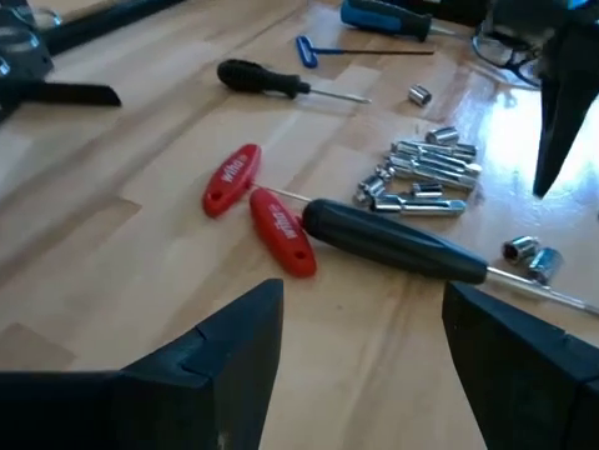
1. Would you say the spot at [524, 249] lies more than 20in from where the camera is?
no
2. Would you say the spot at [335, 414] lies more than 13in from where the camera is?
no
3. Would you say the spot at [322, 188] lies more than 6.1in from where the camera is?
yes
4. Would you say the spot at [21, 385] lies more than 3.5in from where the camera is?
no
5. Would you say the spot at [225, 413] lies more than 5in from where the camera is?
no
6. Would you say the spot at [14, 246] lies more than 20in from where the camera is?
no
